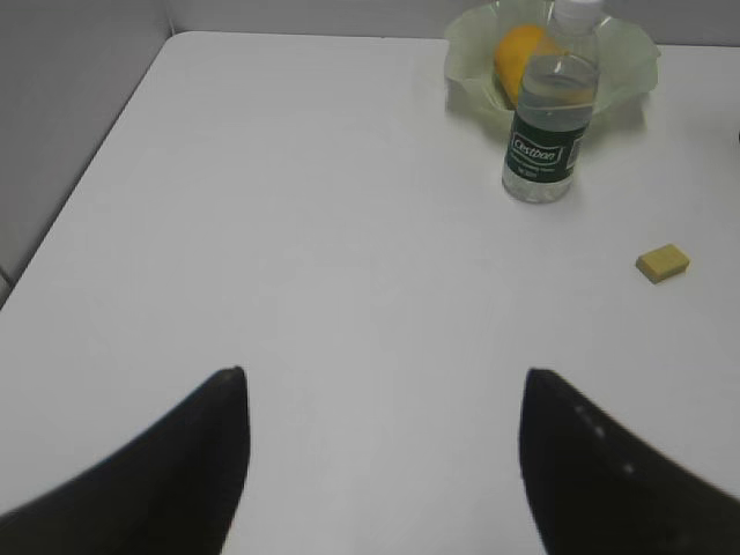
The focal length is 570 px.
Which horizontal direction in the frame should the gripper slide to get away from the yellow eraser? left
Are the fingers to the left of the bottle? Yes.
Moving 70 centimeters along the pointing direction, do the gripper's fingertips overshoot the yellow eraser? Yes.
Measured from the bottle, is the yellow eraser up or down in the camera frame? down
